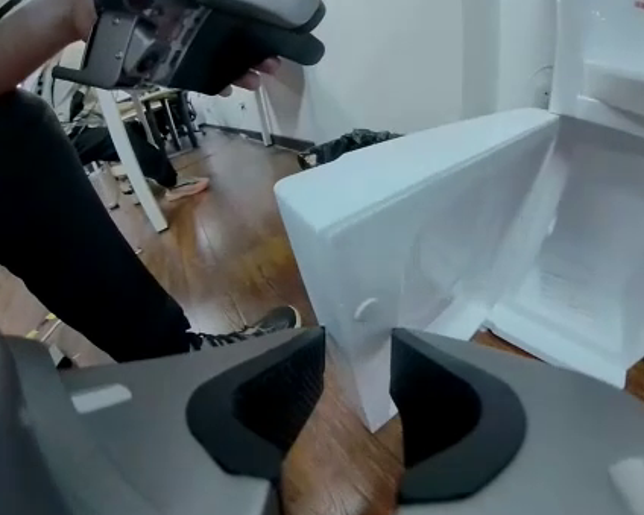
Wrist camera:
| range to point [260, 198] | 100.1 centimeters |
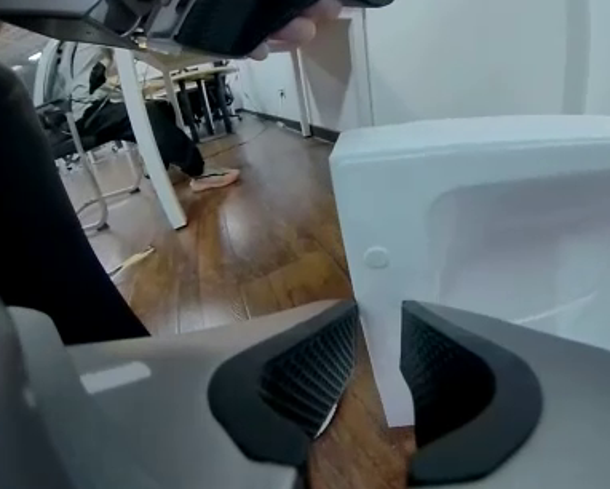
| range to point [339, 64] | 111.3 centimeters |
